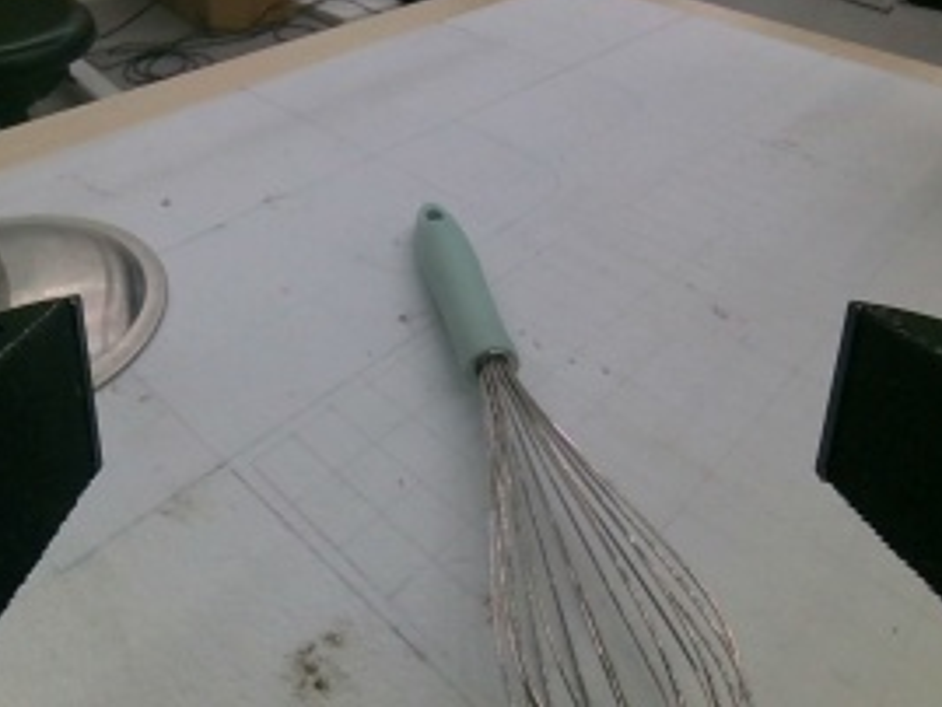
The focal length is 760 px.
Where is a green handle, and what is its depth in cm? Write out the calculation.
Pixel: (449, 271)
Endpoints: (431, 300), (483, 279)
Apparent size = √((483 - 431)² + (300 - 279)²) = 56 px
Actual size ≈ 2.4 cm
Distance from the camera = focal length · actual size / apparent size = 760 · 2.4 / 56 = 32.6 cm
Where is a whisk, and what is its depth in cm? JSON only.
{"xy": [611, 628], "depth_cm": 23.0}
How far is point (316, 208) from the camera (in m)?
0.41
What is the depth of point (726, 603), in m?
0.24
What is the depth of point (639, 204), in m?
0.42
